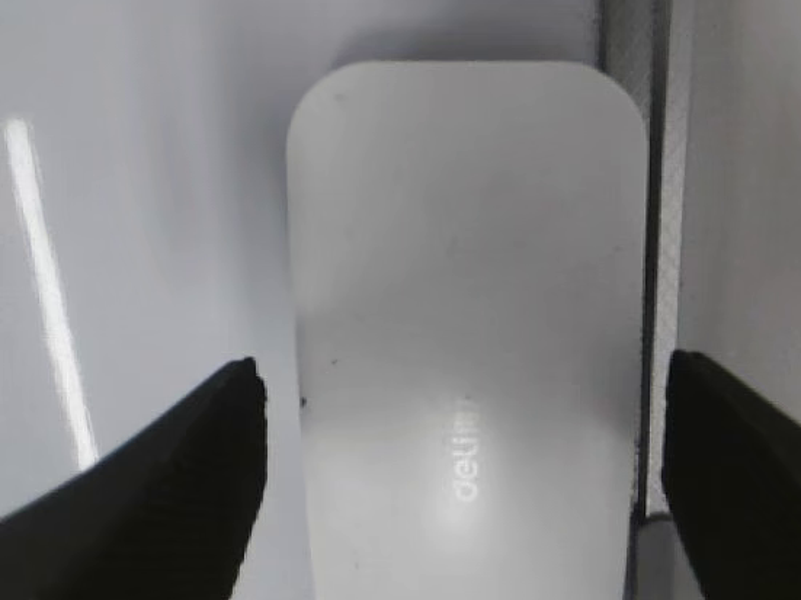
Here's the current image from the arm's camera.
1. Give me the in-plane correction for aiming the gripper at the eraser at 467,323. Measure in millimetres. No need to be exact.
1 mm to the right, 7 mm up.
